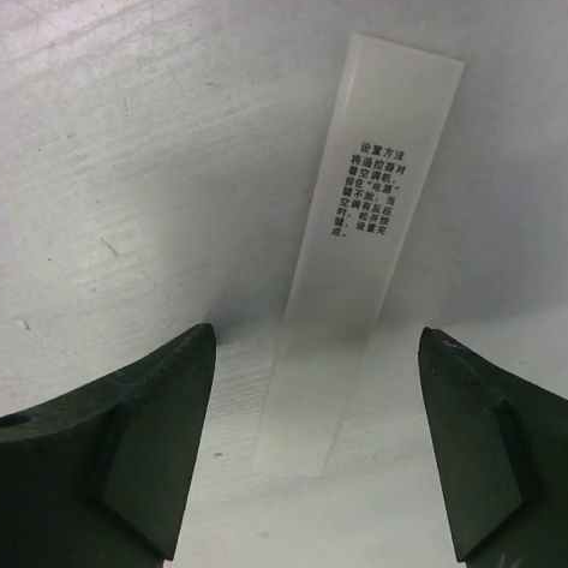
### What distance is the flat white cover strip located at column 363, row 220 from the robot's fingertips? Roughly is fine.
About 4 centimetres from the flat white cover strip located at column 363, row 220.

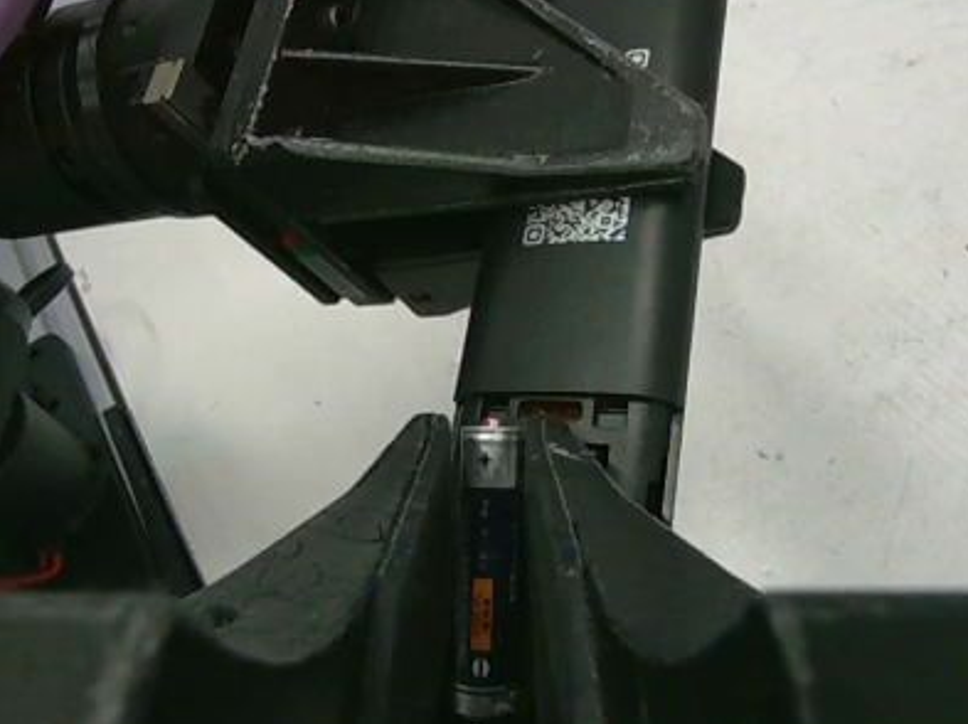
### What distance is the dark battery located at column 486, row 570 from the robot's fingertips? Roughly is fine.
About 2 centimetres from the dark battery located at column 486, row 570.

